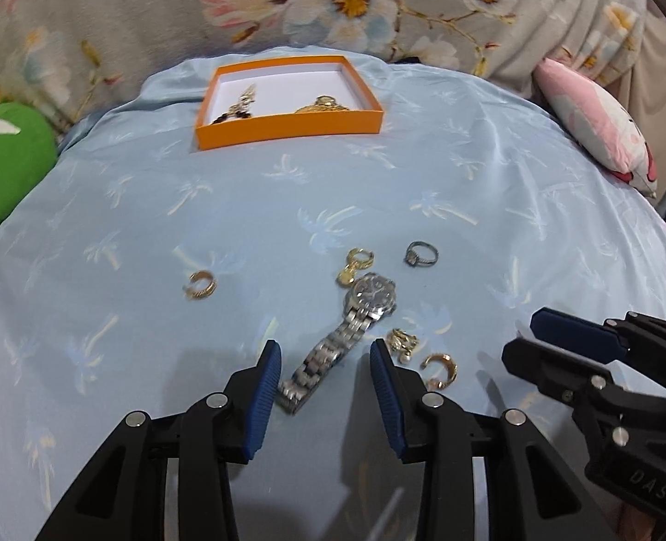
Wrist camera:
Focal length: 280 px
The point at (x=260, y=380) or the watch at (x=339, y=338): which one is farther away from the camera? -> The watch at (x=339, y=338)
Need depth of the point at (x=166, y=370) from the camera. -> Approximately 11.6 centimeters
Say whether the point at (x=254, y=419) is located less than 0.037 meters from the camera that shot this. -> No
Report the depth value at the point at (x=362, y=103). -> Approximately 32.4 centimeters
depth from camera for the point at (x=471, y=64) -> Approximately 47.1 centimeters
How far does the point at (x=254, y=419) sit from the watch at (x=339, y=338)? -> Approximately 6.2 centimeters
